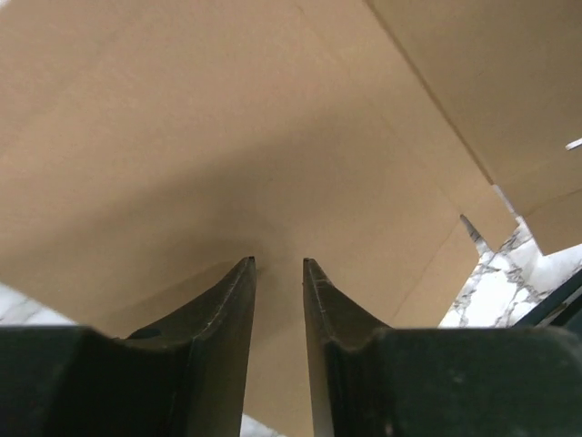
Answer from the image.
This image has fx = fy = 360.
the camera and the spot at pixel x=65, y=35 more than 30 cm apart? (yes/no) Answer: no
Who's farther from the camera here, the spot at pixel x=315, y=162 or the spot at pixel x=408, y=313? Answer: spot at pixel x=408, y=313
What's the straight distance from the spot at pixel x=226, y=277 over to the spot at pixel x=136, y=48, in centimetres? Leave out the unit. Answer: 10.2
